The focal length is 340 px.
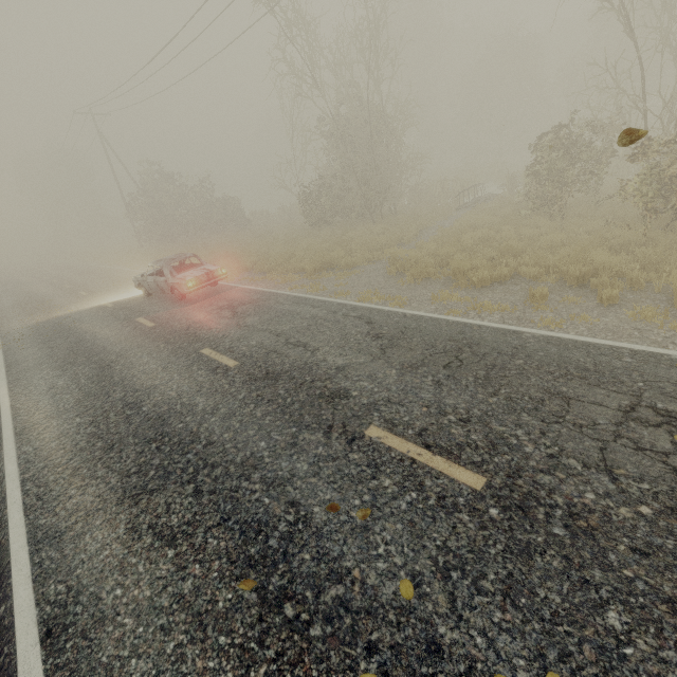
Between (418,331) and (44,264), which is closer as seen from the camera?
(418,331)

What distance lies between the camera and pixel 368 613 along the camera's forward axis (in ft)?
8.57

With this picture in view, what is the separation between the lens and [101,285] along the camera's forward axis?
18828mm

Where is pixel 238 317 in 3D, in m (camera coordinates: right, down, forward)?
(-2.78, -0.57, 9.40)

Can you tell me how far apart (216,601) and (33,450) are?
193 inches

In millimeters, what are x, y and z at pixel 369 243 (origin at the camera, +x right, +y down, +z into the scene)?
(1371, -4160, 14875)

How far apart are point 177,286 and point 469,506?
452 inches

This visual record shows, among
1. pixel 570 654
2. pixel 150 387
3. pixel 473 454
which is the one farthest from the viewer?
pixel 150 387

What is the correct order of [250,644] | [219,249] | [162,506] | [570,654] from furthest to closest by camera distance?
[219,249] → [162,506] → [250,644] → [570,654]

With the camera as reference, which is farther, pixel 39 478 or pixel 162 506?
pixel 39 478

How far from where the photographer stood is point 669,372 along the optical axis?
4383mm

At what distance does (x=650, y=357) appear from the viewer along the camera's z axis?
15.6ft

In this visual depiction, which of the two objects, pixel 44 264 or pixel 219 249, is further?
pixel 44 264

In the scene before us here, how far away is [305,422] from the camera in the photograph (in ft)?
15.6

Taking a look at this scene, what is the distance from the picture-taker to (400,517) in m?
3.24

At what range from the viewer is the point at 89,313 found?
13.2 meters

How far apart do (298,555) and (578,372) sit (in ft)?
14.0

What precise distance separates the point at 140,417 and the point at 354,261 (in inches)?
368

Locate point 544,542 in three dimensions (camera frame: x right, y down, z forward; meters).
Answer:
(1.70, 1.68, 2.80)

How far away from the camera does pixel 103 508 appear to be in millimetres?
4164

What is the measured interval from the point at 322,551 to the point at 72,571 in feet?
8.78

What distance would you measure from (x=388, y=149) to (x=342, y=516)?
65.0 ft
